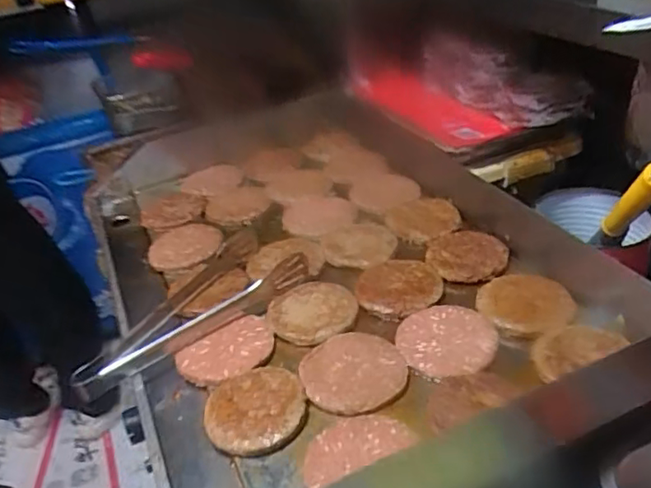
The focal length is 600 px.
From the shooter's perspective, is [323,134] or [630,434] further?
[323,134]

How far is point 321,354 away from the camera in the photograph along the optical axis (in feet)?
2.016

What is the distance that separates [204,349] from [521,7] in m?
0.503

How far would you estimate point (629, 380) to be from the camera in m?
0.494

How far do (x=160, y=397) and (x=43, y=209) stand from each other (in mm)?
1123

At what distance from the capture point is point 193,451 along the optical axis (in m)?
0.557

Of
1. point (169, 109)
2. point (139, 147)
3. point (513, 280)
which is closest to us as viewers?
point (513, 280)

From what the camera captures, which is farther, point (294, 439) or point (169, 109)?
point (169, 109)

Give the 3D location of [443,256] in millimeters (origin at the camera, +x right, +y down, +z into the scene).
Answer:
(144, 15, 729)

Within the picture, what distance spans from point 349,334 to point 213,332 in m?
0.152

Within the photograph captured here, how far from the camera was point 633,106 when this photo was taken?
72.1 cm

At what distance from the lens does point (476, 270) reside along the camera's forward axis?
0.694m

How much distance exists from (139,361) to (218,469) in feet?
0.532

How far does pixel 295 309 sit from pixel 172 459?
0.675 feet

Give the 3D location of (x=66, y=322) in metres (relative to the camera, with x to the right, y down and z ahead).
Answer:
(-0.627, 0.189, 1.448)

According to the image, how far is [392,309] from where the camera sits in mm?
663

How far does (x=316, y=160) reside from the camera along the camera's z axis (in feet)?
3.194

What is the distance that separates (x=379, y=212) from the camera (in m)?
0.827

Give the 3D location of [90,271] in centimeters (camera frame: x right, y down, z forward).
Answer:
(-66.4, 7.7, 169.1)

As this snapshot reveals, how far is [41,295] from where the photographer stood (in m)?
1.433

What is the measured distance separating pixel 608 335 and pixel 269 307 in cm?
36.2

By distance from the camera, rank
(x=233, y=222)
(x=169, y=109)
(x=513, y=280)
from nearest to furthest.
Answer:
(x=513, y=280) → (x=233, y=222) → (x=169, y=109)

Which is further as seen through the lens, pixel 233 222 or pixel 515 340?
pixel 233 222
